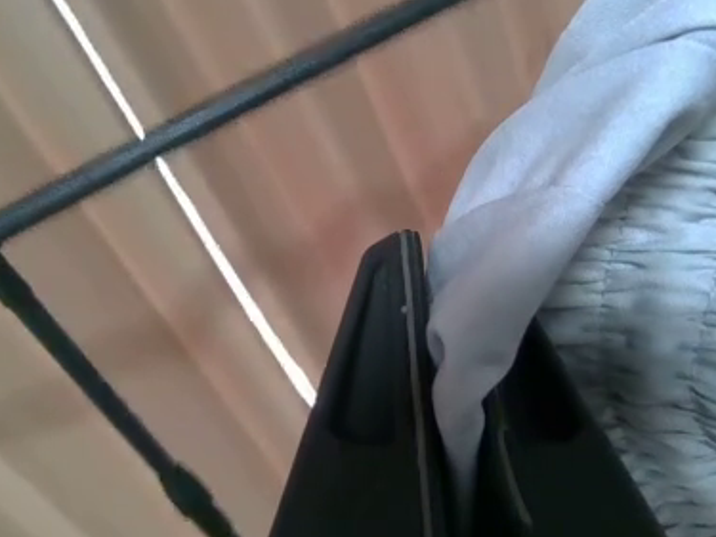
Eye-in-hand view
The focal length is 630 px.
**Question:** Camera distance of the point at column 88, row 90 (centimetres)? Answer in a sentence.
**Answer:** It's 68.3 cm away.

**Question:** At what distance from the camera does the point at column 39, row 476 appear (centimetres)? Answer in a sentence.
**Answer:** It's 87.4 cm away.

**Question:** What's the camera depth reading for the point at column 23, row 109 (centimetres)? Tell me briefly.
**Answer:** Looks like 70.1 cm.

